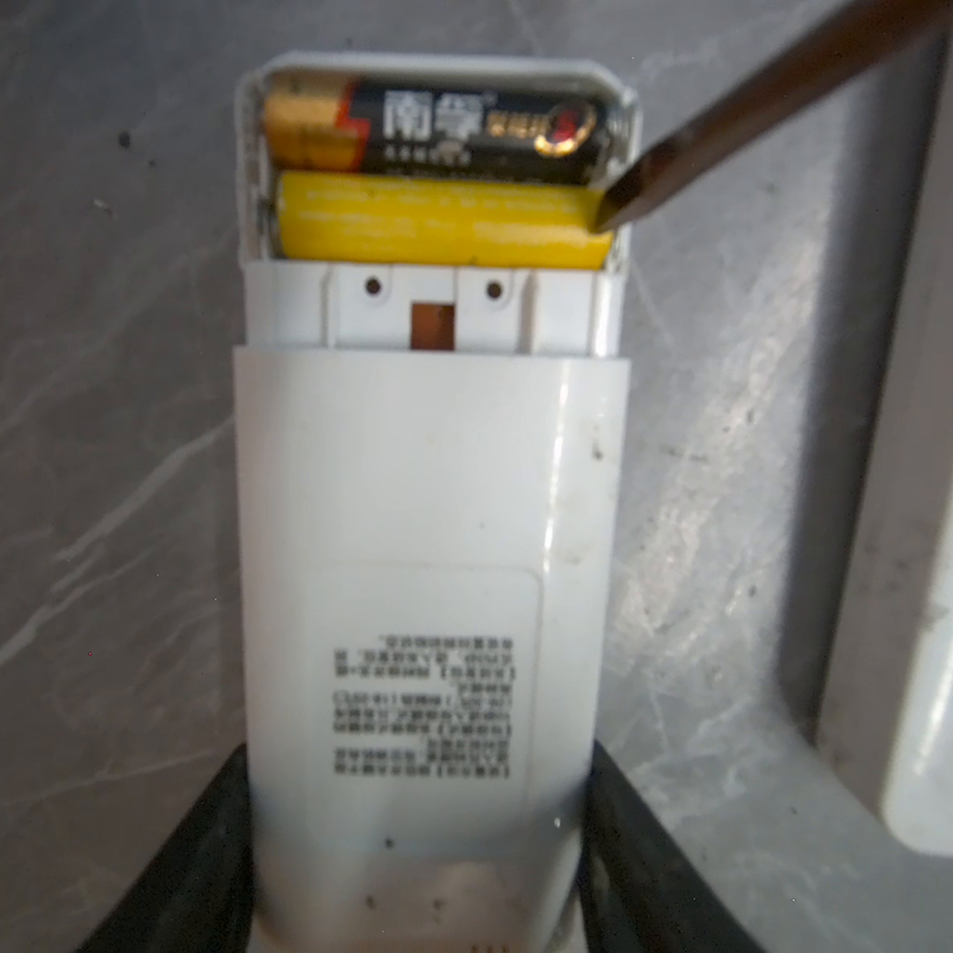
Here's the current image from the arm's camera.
What's the depth of the yellow battery at x=386, y=220 in this frame in inches? Roughly is fine. Don't use digits.
Answer: three inches
What's the camera depth reading for the black-and-gold battery at x=338, y=124 in inches? Roughly is fine. Don't use digits.
Answer: three inches
